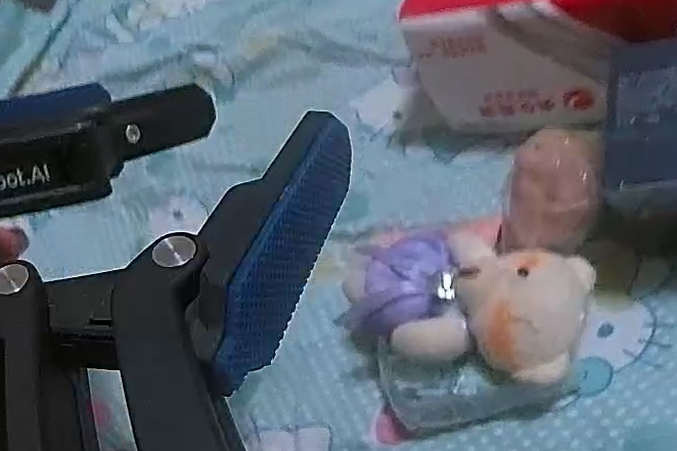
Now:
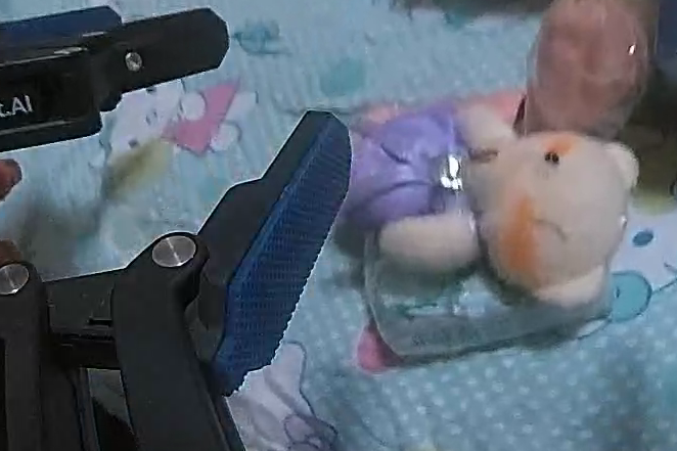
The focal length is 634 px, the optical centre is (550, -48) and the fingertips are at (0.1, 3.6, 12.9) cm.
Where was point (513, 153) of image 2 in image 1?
[493, 269]
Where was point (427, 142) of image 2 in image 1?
[425, 263]
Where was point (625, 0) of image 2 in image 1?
[578, 144]
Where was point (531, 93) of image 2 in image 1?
[506, 220]
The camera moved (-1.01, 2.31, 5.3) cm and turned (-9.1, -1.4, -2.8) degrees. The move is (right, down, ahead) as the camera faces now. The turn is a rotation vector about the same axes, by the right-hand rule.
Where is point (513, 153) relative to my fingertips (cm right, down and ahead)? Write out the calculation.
Match in image 1: (493, 269)
Lens distortion: too large to triangulate
Depth by eye ≈ 18.0 cm
Right of the camera ≈ -1.1 cm
Down from the camera ≈ 5.9 cm
Offset = (right, down, depth) - fingertips = (-1.1, 5.9, 18.0) - (0.1, 3.6, 12.9) = (-1.2, 2.3, 5.1) cm
Between the fingers? no
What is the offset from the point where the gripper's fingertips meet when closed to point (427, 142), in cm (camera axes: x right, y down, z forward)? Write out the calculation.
Match in image 1: (425, 263)
Lens distortion: too large to triangulate
Depth by eye ≈ 19.6 cm
Right of the camera ≈ -4.0 cm
Down from the camera ≈ 6.2 cm
Offset = (right, down, depth) - fingertips = (-4.0, 6.2, 19.6) - (0.1, 3.6, 12.9) = (-4.1, 2.6, 6.7) cm
Between the fingers? no
